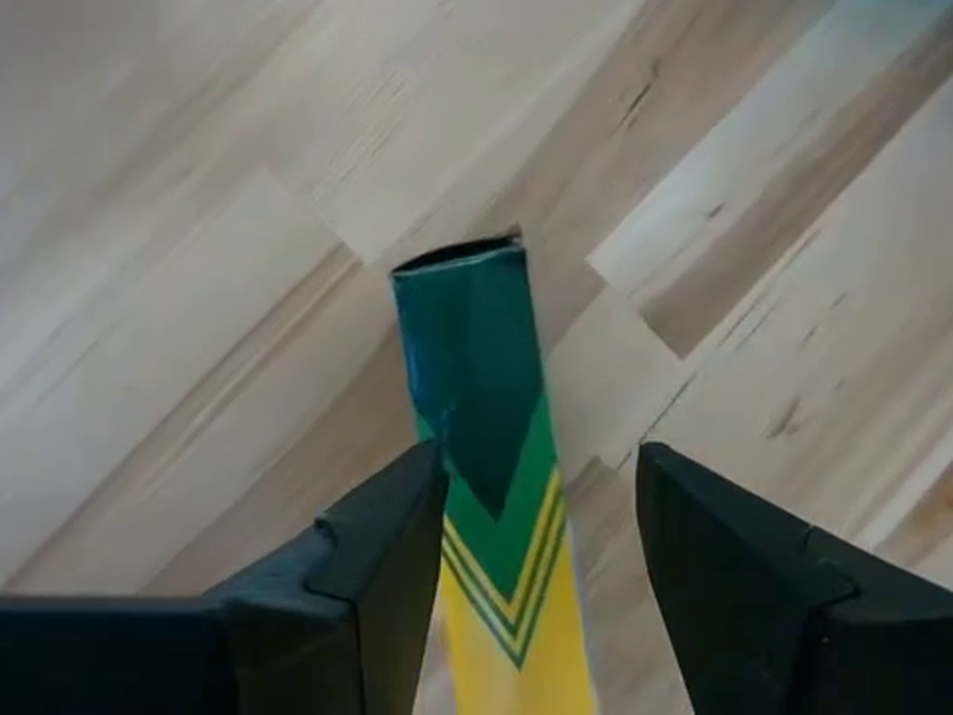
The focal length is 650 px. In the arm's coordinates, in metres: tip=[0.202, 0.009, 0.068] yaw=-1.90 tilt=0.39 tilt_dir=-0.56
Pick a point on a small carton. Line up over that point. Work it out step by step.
Small carton: at (479, 447)
Spot straight below the gripper: (519, 450)
Offset right in the image ≈ -0.010 m
Offset up in the image ≈ 0.001 m
Image right, in the arm's axes = (cos(yaw), sin(yaw)) = (cos(-1.90), sin(-1.90)) = (-0.323, -0.946)
Image up, in the arm's axes = (-sin(yaw), cos(yaw)) = (0.946, -0.323)
Move = offset right × image right + offset up × image up = -0.010 × (-0.323, -0.946) + 0.001 × (0.946, -0.323) = (0.004, 0.009) m
New position = tip + move = (0.202, 0.009) + (0.004, 0.009) = (0.206, 0.018) m
Length of the move = √(0.004² + 0.009²) = 0.010 m
Already lined up (within 0.02 m)? 0.010 < 0.02, so yes
